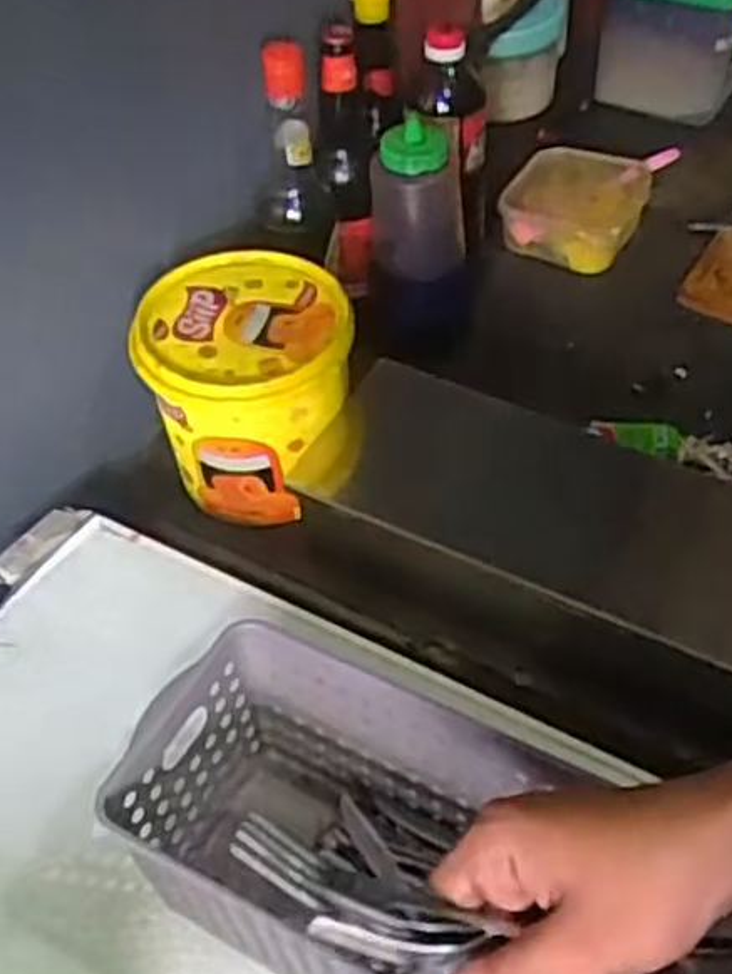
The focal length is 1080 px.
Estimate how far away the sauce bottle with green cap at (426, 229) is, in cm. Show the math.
Edges: (410, 112), (425, 346)
Actual size ≈ 21.5 cm
Size in pixels = √((425 - 410)² + (346 - 112)²) = 234 px
Distance from the camera = focal length × actual size / size in pixels = 1080 × 21.5 / 234 = 99.2 cm
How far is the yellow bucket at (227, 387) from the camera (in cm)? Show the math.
Edges: (242, 249), (242, 524)
Actual size ≈ 22.5 cm
Size in pixels = 524 - 249 = 275 px
Distance from the camera = focal length × actual size / size in pixels = 1080 × 22.5 / 275 = 88.4 cm
